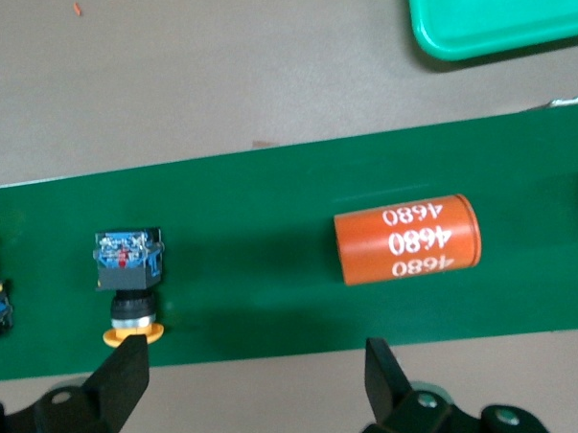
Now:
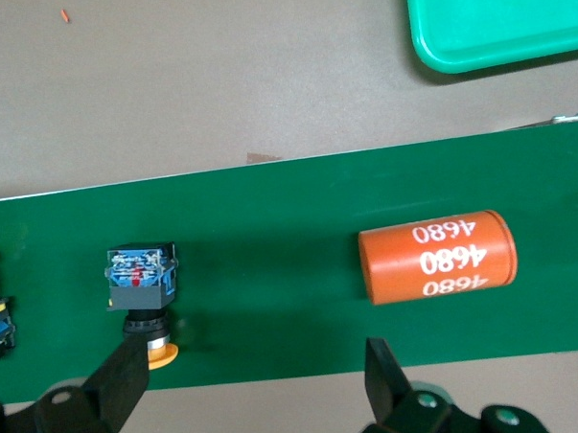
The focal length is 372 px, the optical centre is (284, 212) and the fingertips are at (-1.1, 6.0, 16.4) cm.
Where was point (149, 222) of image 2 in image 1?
[140, 207]
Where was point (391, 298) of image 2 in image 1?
[362, 278]
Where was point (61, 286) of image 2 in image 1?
[55, 269]
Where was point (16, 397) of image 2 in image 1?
[14, 374]
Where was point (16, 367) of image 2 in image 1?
[14, 345]
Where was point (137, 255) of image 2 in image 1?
[123, 238]
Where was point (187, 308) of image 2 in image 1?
[173, 291]
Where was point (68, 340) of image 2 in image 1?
[61, 320]
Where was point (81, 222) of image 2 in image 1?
[75, 208]
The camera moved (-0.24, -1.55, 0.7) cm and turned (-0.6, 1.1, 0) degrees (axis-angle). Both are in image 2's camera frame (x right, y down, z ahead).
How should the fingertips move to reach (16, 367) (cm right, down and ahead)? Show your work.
Match in image 1: (14, 345)
Lens distortion: small
Without the rotation = (14, 345) rotated by (0.6, -1.1, 0) degrees = (4, 342)
Disparity in y = 342 - 367 = -25 px
Pixels from centre = 342 - 212 = 130 px
Depth = (focal length × move down - pixels from centre × move ahead) / disparity = (372 × (-1.55) - 130 × 0.7) / (-25) = (-576.6 - 91) / (-25) = -667.6 / (-25) = 26.7 cm
Right of the camera ≈ -19.4 cm
Down from the camera ≈ 11.3 cm
From the fingertips = (right, down, depth) - fingertips = (-19.4, 11.3, 26.7) - (-1.1, 6.0, 16.4) = (-18.3, 5.3, 10.3) cm
If I closed now, would that point be between the fingertips? no
